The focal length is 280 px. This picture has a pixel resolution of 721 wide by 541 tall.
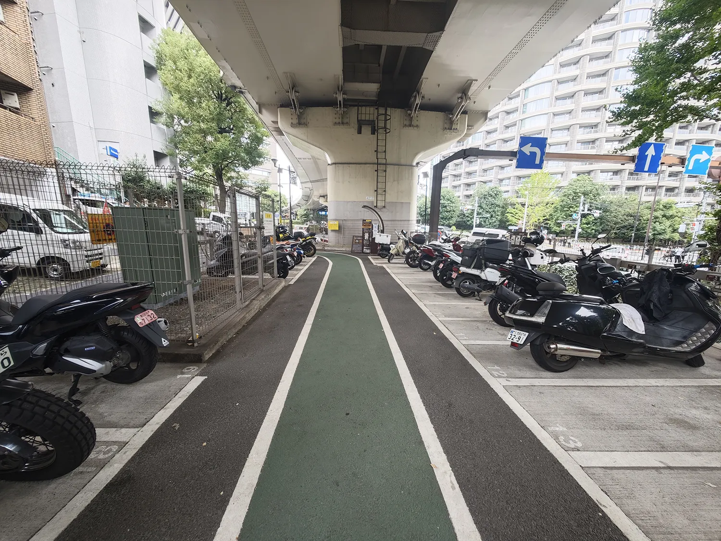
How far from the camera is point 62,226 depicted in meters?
4.11

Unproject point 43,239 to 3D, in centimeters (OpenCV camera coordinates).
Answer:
(-400, -39, 354)

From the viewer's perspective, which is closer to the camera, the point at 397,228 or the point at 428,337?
the point at 428,337

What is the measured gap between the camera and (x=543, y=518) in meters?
1.59

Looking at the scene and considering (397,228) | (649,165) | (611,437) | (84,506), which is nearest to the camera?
(84,506)

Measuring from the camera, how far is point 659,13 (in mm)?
6680

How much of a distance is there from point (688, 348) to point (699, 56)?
6.19 meters

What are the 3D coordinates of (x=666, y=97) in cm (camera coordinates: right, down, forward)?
(647, -365, 593)

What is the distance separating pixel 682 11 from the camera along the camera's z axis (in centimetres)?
588

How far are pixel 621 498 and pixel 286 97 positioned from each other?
51.2ft

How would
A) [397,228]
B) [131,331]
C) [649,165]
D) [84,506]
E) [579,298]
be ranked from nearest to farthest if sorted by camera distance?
[84,506] < [131,331] < [579,298] < [649,165] < [397,228]

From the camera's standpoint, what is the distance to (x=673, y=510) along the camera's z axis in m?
1.64

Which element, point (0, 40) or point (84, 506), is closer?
point (84, 506)

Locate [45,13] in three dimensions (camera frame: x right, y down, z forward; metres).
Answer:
(-15.96, -13.00, 14.20)

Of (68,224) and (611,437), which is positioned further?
(68,224)

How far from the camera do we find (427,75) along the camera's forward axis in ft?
35.6

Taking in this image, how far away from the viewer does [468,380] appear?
3018 millimetres

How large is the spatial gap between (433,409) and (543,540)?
110 centimetres

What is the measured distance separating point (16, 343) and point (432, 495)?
10.1 ft

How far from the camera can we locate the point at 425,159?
59.4 feet

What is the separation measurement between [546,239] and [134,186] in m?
27.2

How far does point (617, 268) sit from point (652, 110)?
4.12 m

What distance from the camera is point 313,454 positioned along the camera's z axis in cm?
199
